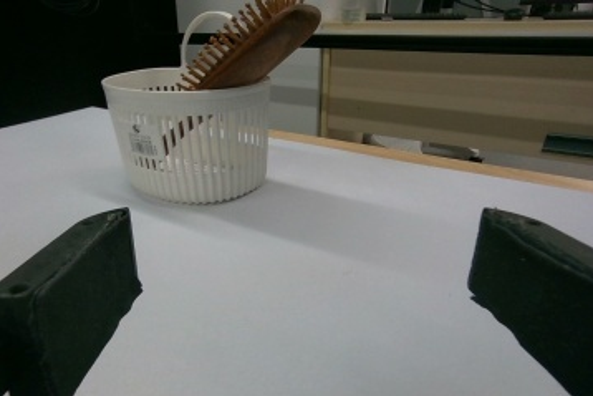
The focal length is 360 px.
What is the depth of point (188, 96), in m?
0.273
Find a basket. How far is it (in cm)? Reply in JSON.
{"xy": [191, 133], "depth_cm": 29.2}
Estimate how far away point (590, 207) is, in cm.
30.5
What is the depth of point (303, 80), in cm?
150.8
